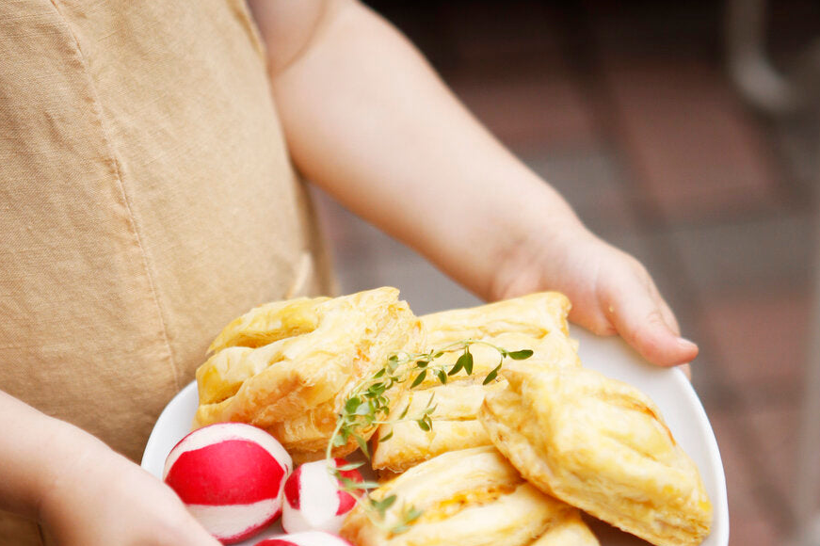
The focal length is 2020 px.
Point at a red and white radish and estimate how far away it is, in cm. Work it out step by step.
Position in the image: (230, 477)
Edge pixels: (170, 451), (281, 502)
Span in the image = sqrt((281 - 170)^2 + (502 - 451)^2) = 122 px
Actual span: about 4.7 cm
Distance from the camera = focal length * actual span / span in the image = 2020 * 4.7 / 122 = 77.8 cm
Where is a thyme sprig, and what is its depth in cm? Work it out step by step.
Position in the image: (379, 411)
Edge pixels: (340, 482), (468, 341)
Span in the image = sqrt((468 - 340)^2 + (482 - 341)^2) = 190 px
Actual span: about 7.5 cm
Distance from the camera = focal length * actual span / span in the image = 2020 * 7.5 / 190 = 79.7 cm
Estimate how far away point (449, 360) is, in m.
0.834
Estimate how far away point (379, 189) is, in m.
0.920
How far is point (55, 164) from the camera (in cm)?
78.7
